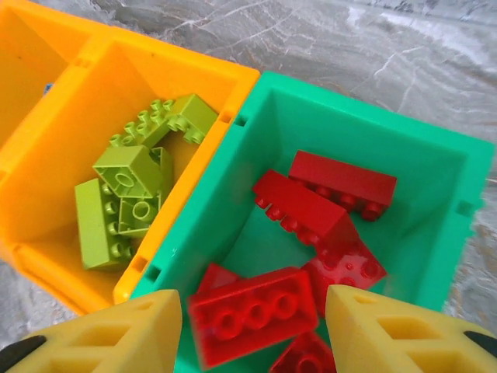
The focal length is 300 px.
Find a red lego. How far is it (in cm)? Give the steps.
Position in the image: (241, 318)
Opposite edges: (194, 333), (312, 295)
Apparent span = sqrt((312 - 194)^2 + (333 - 295)^2) = 124 px
True span: about 6.5 cm
Distance from the camera = focal length * true span / apparent span = 300 * 6.5 / 124 = 15.7 cm
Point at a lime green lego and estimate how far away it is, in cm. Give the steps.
Position in the image: (106, 250)
Opposite edges: (98, 180), (108, 269)
Apparent span = sqrt((108 - 98)^2 + (269 - 180)^2) = 90 px
True span: about 6.4 cm
Distance from the camera = focal length * true span / apparent span = 300 * 6.4 / 90 = 21.3 cm
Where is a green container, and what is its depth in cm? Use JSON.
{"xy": [440, 166], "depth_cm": 14.6}
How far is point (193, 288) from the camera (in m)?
0.178
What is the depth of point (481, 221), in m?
0.196
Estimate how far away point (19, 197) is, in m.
0.191
